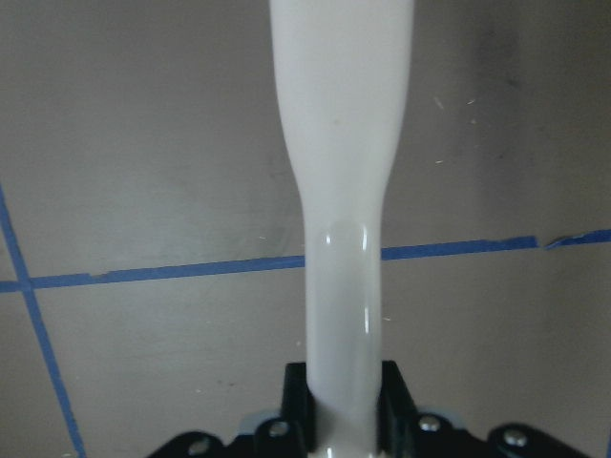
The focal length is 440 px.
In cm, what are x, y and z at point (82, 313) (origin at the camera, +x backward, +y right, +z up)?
(-35.9, -18.2, -6.7)

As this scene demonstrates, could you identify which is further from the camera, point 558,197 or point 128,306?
point 128,306

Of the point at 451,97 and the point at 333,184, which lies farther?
the point at 451,97

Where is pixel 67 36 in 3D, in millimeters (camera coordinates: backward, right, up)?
(-288, -156, 127)

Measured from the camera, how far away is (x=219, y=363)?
371 mm

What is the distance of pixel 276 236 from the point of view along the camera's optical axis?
332 mm

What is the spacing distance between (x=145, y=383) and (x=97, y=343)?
0.05 meters

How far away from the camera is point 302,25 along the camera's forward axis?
118 millimetres

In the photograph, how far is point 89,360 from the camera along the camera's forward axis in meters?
0.38

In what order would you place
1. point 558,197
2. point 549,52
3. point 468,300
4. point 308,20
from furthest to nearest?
1. point 468,300
2. point 558,197
3. point 549,52
4. point 308,20

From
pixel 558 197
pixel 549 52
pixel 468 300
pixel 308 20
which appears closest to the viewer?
pixel 308 20

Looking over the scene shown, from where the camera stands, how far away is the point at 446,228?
32.6cm

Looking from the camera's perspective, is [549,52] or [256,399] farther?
[256,399]

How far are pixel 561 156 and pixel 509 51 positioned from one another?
0.08 m

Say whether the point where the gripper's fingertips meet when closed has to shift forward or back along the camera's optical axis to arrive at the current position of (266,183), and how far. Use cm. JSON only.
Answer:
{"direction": "forward", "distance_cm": 15.8}

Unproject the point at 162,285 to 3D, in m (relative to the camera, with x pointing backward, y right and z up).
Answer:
(-0.349, -0.113, -0.043)

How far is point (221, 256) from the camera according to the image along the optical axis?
1.112ft

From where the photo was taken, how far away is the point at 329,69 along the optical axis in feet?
0.39

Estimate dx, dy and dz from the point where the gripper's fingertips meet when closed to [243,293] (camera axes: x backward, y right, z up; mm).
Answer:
(-189, -62, 8)

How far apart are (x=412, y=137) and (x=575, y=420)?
11.33 inches

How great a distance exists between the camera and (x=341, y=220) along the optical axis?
12.7cm

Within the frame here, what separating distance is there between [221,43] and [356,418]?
24.7 cm

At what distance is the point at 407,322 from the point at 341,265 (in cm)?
24.4

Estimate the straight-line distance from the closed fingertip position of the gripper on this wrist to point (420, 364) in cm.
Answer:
22.7

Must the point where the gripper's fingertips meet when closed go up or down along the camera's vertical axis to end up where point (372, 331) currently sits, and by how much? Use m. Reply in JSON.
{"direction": "up", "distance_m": 0.028}

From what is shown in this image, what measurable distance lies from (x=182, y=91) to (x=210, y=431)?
291 millimetres

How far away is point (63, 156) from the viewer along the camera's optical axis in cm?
31.6
